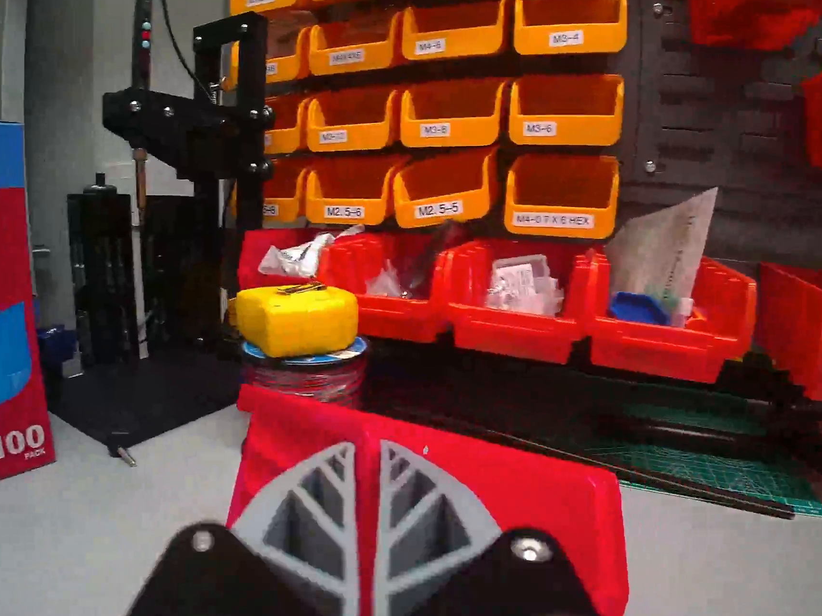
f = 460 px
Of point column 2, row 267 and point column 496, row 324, point column 496, row 324 is lower.
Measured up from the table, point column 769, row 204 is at 8 inches.
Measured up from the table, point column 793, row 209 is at 8 inches.
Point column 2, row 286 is 5 inches above the table.
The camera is 7 inches above the table.
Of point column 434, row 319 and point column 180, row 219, point column 180, row 219 is higher.
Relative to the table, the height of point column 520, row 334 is 4 inches.
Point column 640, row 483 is 0 inches above the table.
